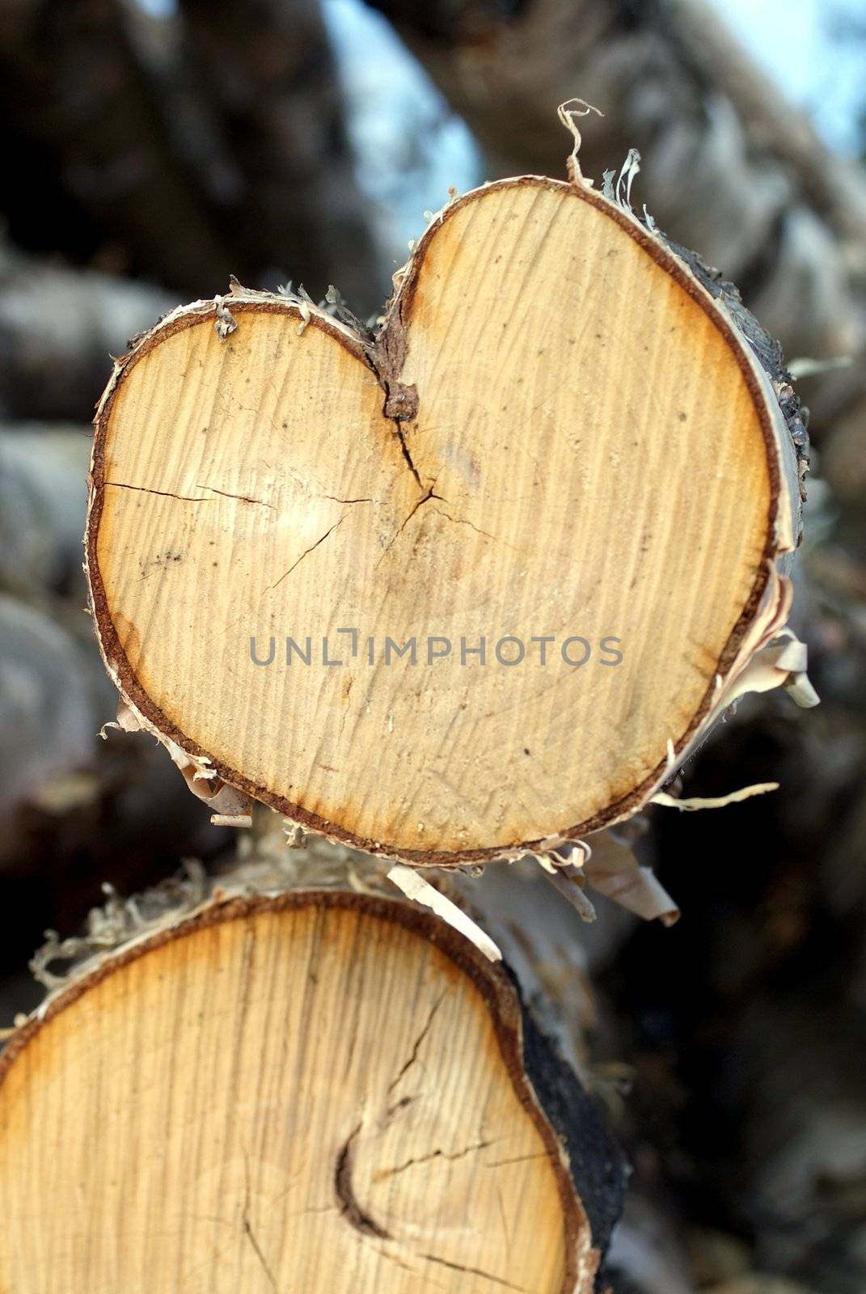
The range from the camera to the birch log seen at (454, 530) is 0.486 meters.
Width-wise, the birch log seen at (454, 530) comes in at 0.200 meters.
